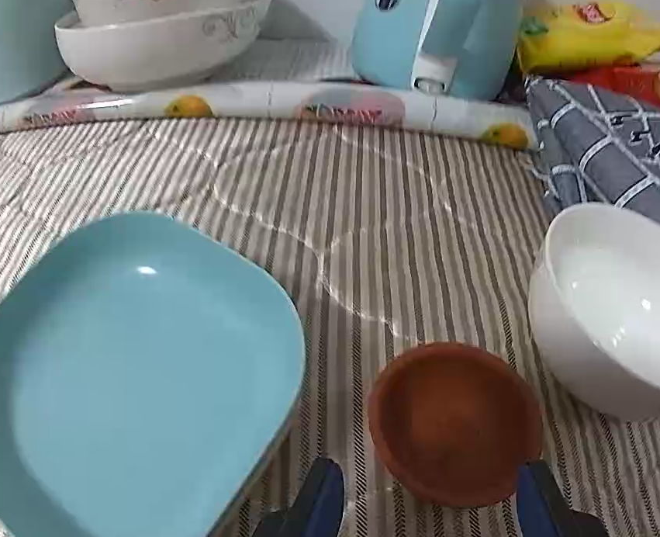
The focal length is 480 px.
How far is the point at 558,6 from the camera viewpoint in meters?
0.443

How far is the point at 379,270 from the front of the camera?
0.263 metres

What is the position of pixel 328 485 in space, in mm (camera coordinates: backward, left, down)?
(-97, 2, 47)

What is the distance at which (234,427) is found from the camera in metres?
0.185

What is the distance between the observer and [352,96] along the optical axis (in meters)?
0.347

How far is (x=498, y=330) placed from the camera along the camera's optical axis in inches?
9.46

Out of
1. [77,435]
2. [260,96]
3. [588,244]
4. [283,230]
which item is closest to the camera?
[77,435]

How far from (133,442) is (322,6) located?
46.8cm

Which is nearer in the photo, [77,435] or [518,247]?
[77,435]

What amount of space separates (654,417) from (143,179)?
0.330 meters

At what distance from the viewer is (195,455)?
0.178 metres

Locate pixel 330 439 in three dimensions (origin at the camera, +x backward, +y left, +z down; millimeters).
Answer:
(-195, 1, 73)

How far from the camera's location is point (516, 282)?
0.873 ft

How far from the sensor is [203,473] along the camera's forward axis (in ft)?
0.569

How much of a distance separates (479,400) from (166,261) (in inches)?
6.13

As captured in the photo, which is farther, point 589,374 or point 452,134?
point 452,134

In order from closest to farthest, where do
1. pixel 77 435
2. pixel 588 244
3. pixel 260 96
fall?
1. pixel 77 435
2. pixel 588 244
3. pixel 260 96

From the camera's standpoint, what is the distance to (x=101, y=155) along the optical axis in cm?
32.5

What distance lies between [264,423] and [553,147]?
280 millimetres

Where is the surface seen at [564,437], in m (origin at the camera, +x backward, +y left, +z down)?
(-0.199, -0.112, 0.080)

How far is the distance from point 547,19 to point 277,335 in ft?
1.411

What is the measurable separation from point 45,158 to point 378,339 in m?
0.300
